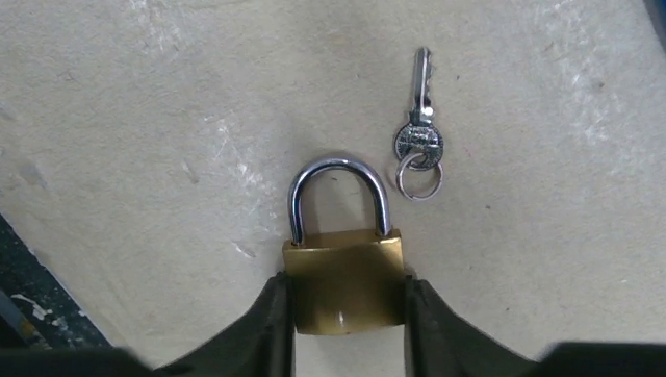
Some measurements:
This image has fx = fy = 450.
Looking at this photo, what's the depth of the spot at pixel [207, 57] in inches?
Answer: 5
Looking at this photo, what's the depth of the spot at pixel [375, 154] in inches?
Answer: 5
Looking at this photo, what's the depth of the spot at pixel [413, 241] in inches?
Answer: 6
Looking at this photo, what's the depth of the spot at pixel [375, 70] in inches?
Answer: 5
